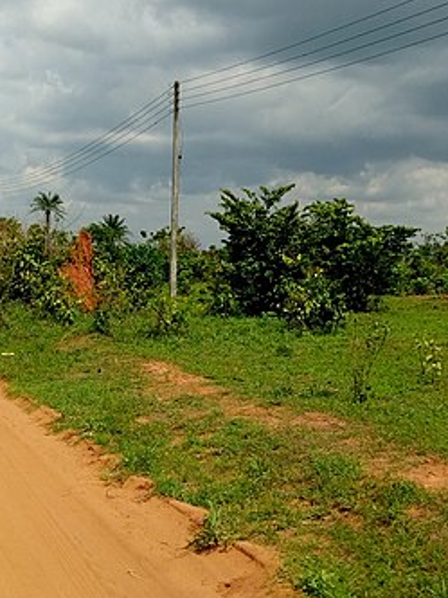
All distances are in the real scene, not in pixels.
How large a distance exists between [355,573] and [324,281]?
1507 cm

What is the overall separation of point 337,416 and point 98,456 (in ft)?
9.11

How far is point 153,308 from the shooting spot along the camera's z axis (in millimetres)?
17380

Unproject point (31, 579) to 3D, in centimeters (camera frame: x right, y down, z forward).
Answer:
(-136, 198, 520)

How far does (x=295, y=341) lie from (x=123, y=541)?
421 inches

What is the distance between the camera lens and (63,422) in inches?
382

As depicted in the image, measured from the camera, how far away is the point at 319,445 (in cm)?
740

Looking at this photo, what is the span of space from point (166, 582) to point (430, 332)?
1428cm

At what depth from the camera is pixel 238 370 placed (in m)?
12.2

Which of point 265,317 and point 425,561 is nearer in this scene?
point 425,561

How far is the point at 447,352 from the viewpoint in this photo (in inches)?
566

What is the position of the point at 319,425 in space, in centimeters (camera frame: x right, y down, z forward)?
(107, 143, 826)

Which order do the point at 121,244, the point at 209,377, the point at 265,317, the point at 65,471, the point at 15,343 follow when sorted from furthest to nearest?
the point at 121,244 > the point at 265,317 > the point at 15,343 > the point at 209,377 > the point at 65,471

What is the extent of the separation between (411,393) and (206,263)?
28207 mm

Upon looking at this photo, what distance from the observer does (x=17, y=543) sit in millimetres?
5837

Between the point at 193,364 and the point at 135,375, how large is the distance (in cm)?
116

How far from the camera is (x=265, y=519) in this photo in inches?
232

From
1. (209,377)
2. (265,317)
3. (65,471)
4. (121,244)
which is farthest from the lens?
(121,244)

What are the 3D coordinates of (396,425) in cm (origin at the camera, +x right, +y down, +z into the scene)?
(189, 139, 802)

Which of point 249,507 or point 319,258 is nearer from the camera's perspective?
point 249,507

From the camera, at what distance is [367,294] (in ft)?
84.4

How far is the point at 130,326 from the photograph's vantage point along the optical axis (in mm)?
17603

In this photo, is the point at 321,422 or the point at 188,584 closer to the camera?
the point at 188,584
